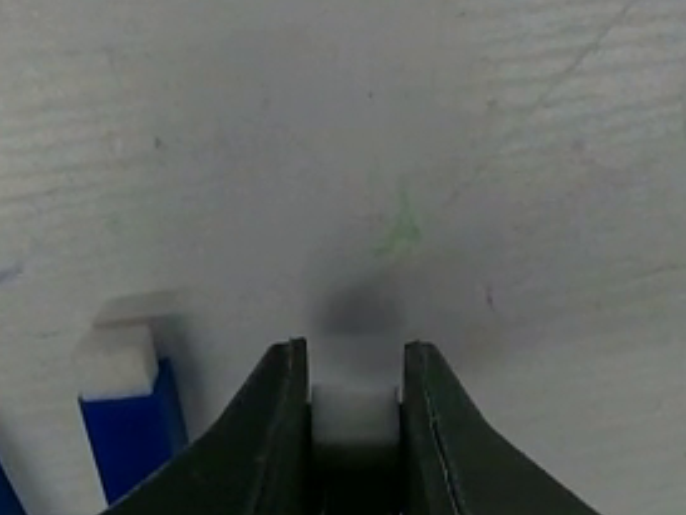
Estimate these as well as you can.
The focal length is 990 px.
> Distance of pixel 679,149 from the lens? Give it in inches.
The depth of pixel 679,149 is 5.8 inches.
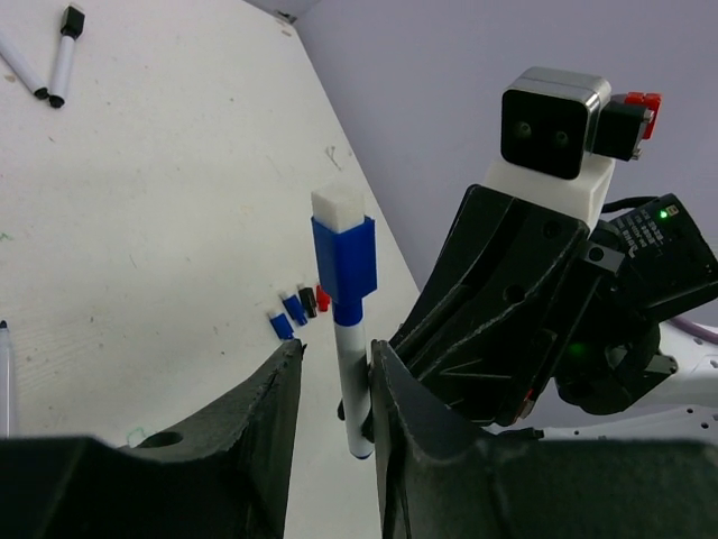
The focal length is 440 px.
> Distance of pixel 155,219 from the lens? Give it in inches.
The depth of pixel 155,219 is 14.3 inches.
